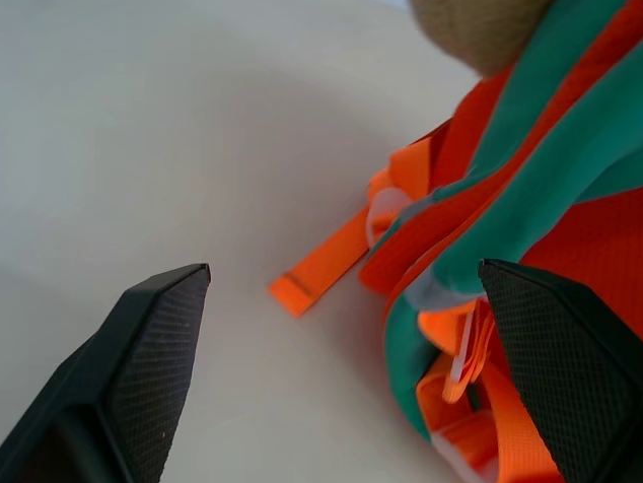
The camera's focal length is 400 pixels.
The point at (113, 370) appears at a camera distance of 6 centimetres.
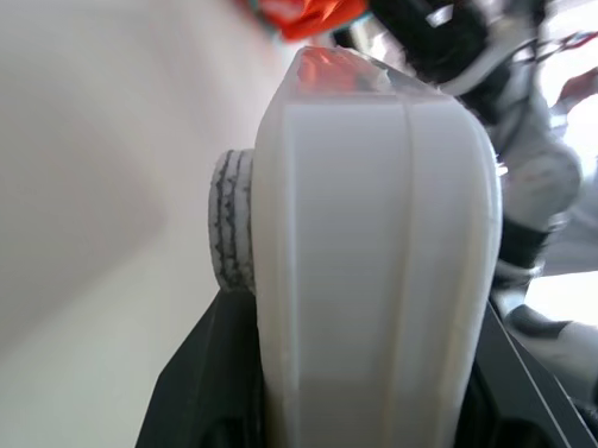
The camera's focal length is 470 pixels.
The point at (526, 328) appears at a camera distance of 40 centimetres.
